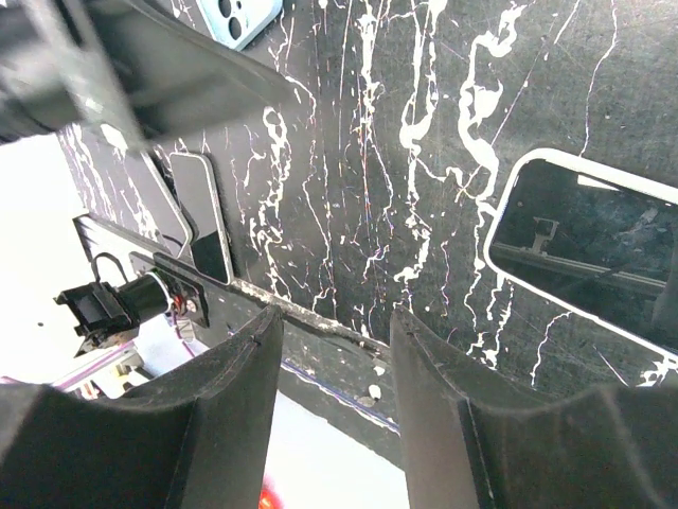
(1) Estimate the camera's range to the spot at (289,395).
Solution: roughly 509 millimetres
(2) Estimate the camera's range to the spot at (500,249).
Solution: roughly 239 millimetres
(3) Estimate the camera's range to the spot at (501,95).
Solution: roughly 216 millimetres
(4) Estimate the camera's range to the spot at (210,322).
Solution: roughly 584 millimetres
